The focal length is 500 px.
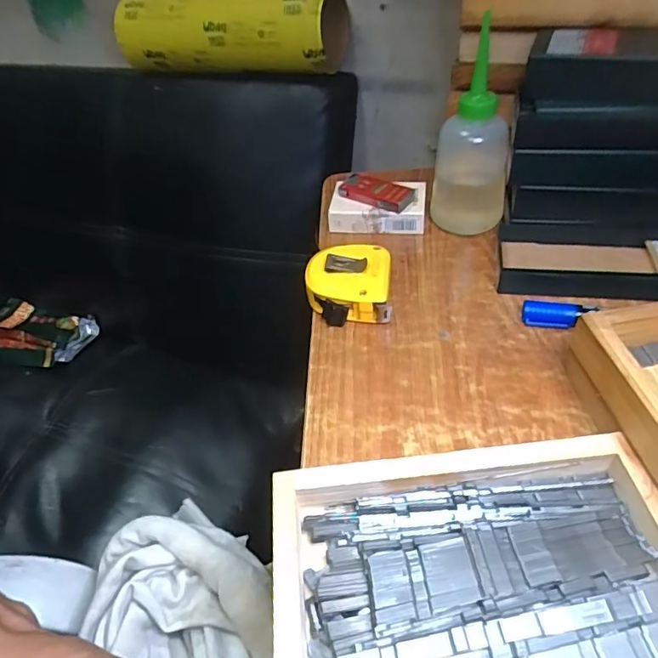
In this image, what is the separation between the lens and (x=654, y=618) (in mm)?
223

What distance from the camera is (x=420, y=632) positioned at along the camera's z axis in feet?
0.731

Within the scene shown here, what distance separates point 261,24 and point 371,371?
49.9 cm

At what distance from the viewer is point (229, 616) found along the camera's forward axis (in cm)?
36.0

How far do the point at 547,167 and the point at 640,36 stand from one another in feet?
0.351

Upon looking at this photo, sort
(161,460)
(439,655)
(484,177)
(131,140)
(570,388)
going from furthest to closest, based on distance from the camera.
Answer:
(131,140) → (161,460) → (484,177) → (570,388) → (439,655)

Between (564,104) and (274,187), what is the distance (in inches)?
18.81

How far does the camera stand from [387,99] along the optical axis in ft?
2.339

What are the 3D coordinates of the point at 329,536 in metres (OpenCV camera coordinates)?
(0.000, 0.110, 0.266)

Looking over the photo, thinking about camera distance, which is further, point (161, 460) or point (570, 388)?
point (161, 460)

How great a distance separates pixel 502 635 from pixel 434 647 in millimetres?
30

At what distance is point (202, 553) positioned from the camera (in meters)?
0.372

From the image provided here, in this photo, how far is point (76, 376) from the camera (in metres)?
0.862

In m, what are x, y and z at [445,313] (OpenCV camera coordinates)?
(0.091, -0.012, 0.394)

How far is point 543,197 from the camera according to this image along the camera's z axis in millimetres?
404

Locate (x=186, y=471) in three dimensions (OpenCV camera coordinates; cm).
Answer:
(-20.2, 20.2, 71.6)

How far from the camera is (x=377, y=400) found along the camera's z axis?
341mm

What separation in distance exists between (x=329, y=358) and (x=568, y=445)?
169 millimetres

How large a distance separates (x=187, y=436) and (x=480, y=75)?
23.42 inches

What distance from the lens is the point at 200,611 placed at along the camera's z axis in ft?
1.203

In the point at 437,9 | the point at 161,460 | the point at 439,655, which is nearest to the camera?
the point at 439,655

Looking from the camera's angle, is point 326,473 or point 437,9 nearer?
point 326,473

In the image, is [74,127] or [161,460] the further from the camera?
[74,127]
